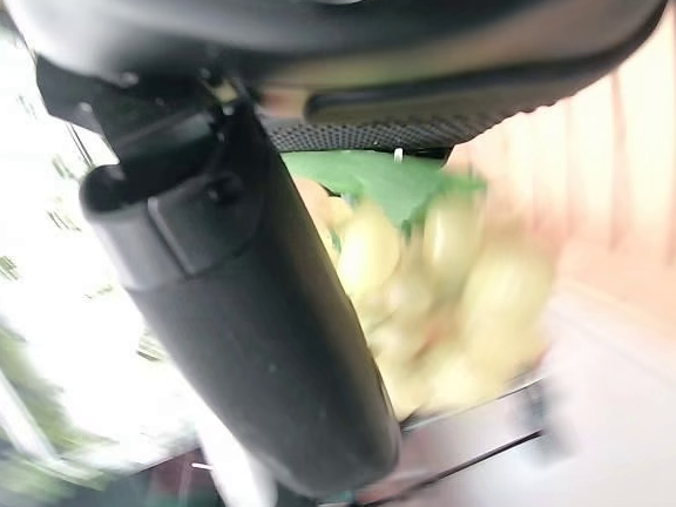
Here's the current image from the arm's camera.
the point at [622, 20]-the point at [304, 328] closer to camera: The point at [622, 20].
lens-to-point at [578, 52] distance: 5.3 cm.
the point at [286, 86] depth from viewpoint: 5.5 cm.
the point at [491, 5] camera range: 4.4 cm.
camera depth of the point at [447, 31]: 4.8 cm.
